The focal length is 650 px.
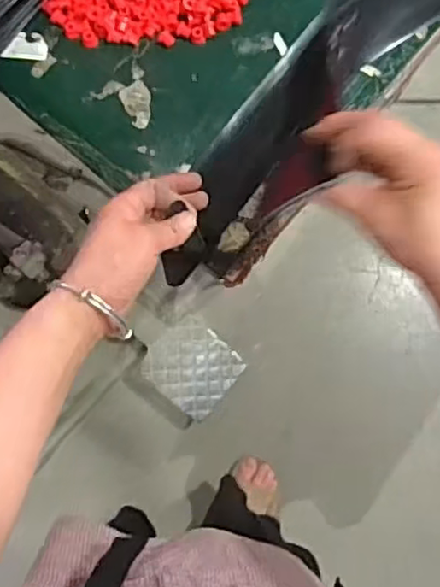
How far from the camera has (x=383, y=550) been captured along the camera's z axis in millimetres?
1303

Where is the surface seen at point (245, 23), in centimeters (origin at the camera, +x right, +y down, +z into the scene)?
(2.3, -25.2, 57.1)

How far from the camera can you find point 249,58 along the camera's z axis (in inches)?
22.54

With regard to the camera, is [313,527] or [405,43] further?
[313,527]

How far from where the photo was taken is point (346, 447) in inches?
52.67

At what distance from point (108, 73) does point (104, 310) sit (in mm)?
245

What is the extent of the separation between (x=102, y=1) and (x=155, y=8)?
5.0 cm

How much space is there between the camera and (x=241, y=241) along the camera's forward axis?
21.59 inches

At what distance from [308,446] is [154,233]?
958 millimetres

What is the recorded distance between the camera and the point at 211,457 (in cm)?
131.8

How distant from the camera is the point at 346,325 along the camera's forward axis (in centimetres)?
133.0

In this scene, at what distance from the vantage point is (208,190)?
55.7 centimetres

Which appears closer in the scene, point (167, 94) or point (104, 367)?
point (167, 94)

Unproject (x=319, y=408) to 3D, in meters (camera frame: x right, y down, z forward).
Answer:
(0.200, 0.218, 1.346)

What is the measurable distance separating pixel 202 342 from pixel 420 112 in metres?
0.662

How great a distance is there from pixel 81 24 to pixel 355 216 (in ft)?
1.090

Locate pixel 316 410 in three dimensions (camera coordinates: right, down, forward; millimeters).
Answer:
(193, 221, 1345)

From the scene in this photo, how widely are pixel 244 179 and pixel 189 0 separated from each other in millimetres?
175

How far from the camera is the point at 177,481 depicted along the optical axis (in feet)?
4.289

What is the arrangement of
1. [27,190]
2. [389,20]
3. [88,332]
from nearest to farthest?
[88,332] < [389,20] < [27,190]

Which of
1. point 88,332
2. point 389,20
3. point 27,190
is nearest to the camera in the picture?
point 88,332

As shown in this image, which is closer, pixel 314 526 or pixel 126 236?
pixel 126 236

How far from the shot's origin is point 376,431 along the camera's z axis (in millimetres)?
1327
